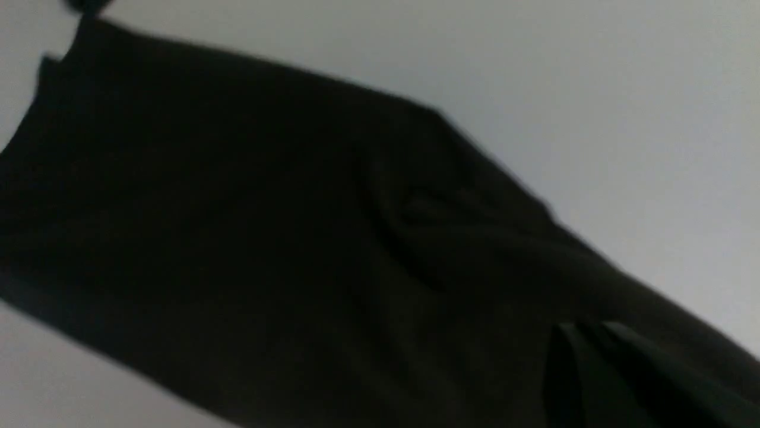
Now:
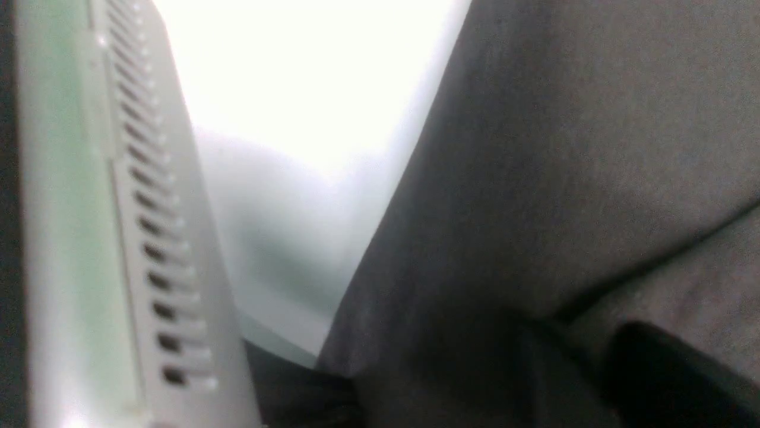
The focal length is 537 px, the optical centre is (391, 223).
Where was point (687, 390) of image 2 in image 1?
on the gripper
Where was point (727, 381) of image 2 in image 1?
on the gripper
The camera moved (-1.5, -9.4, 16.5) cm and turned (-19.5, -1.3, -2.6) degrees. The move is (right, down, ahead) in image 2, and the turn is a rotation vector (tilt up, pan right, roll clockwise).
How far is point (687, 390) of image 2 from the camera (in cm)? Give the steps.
In image 1: it moves with the camera, so can't triangulate
Depth ≈ 8.8 cm
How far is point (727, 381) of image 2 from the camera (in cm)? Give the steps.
In image 1: it moves with the camera, so can't triangulate
Depth ≈ 8.9 cm
